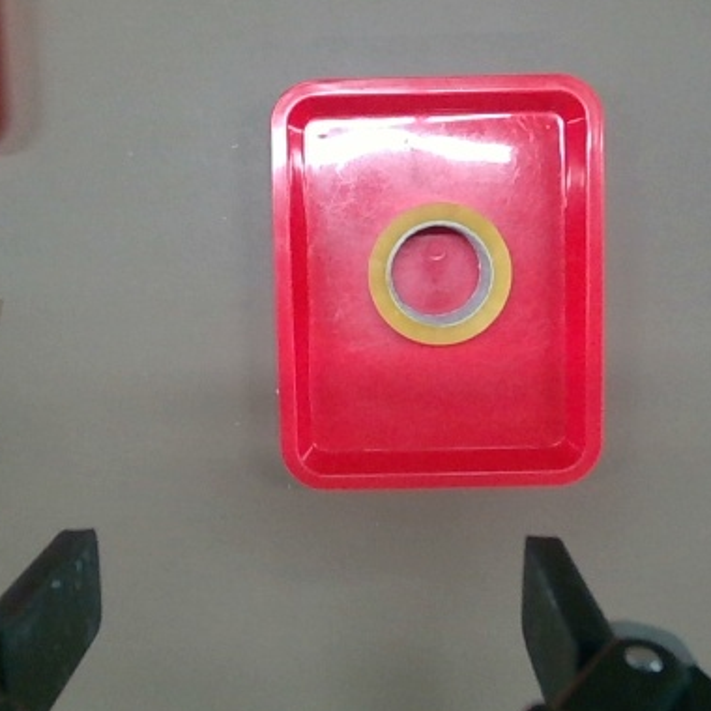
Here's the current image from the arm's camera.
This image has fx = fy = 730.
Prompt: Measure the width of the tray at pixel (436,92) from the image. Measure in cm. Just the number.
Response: 26.4

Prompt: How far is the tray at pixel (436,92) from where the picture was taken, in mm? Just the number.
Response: 572

